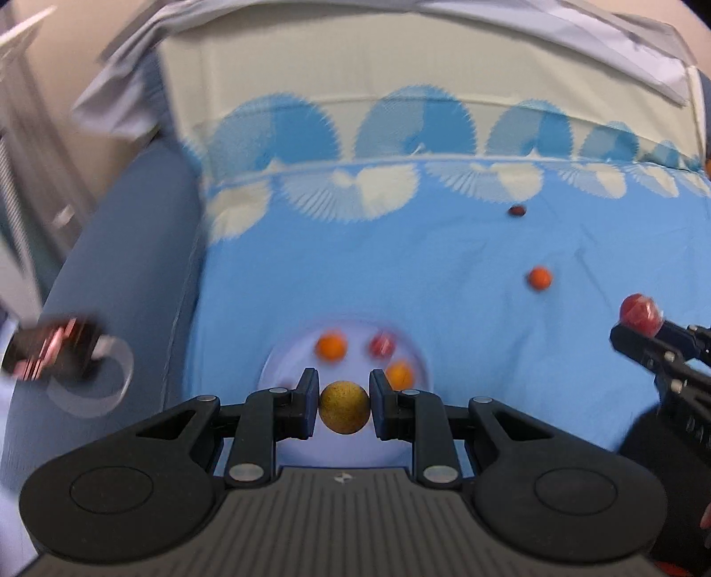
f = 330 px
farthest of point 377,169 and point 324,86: point 377,169
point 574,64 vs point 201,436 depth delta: 42 centimeters
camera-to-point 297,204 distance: 62 centimeters
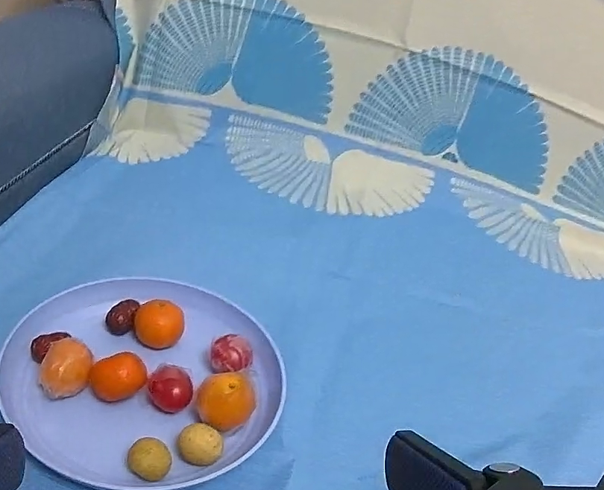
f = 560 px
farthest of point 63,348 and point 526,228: point 526,228
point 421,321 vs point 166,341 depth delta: 10 centimeters
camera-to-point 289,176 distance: 67 centimeters
